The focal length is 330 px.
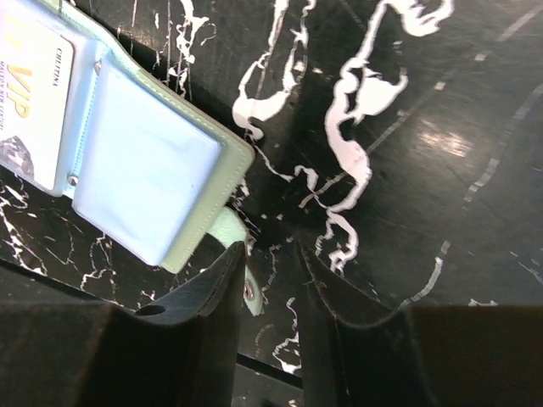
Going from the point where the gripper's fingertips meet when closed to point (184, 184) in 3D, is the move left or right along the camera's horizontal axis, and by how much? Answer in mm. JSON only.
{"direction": "left", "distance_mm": 38}

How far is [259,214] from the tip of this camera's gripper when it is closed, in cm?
2.6

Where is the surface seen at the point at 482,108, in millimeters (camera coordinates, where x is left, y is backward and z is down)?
(-75, -117, -35)

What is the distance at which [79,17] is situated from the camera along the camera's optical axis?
0.445ft

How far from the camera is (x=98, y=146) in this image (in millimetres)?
156

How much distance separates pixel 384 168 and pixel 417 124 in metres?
0.022

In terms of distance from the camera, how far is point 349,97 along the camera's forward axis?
0.127 m

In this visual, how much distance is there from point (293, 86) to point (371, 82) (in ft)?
0.096

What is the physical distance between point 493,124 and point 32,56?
0.188 meters

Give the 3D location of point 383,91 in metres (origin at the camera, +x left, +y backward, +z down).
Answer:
(-0.041, -0.123, -0.043)

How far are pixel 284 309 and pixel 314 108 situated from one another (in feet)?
0.410

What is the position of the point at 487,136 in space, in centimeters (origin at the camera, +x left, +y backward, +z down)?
(-8.0, -12.2, -2.6)

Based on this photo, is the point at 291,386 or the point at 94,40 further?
the point at 291,386

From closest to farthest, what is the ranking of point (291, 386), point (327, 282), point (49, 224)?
point (327, 282) < point (49, 224) < point (291, 386)

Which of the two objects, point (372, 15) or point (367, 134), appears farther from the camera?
point (367, 134)

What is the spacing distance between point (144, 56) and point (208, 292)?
0.354ft

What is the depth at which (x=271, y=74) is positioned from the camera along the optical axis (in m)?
0.131

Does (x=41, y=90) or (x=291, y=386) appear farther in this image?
(x=291, y=386)

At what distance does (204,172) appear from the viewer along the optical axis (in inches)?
5.71

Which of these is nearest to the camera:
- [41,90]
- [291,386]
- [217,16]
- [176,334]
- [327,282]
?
[176,334]

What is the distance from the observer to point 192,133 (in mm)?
136

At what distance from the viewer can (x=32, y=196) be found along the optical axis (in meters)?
0.211

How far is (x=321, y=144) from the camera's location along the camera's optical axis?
14.1 centimetres

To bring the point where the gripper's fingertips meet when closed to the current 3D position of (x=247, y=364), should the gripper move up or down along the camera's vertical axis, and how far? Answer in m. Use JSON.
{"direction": "down", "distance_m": 0.102}

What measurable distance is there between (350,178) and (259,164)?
4.2cm

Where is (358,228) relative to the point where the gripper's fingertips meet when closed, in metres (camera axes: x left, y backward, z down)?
(-0.043, -0.009, -0.009)

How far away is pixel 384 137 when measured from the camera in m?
0.132
